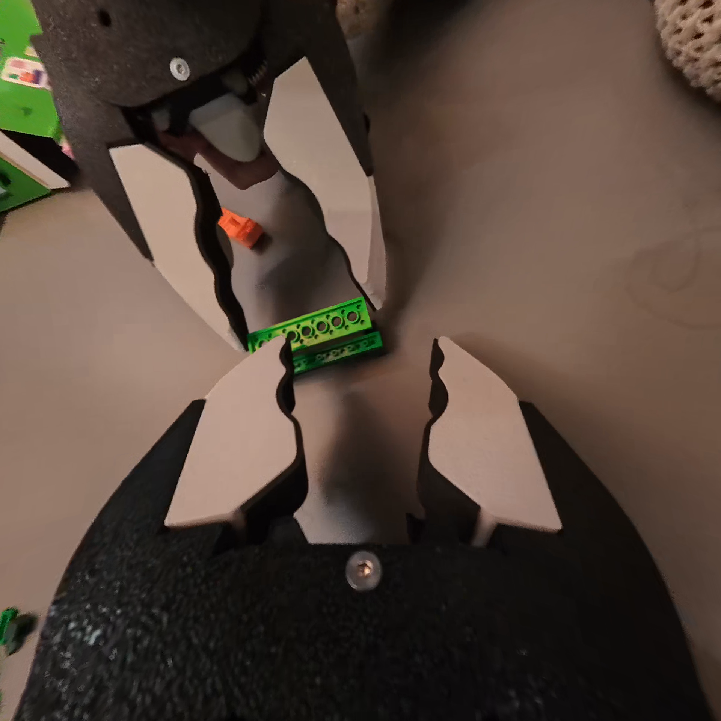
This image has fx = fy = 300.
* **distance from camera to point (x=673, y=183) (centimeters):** 13.8
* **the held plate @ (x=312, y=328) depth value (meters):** 0.140
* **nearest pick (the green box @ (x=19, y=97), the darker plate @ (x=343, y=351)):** darker plate
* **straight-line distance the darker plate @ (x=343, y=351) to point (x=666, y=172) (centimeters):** 17.1
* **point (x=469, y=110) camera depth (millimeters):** 183
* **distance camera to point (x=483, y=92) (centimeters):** 18.4
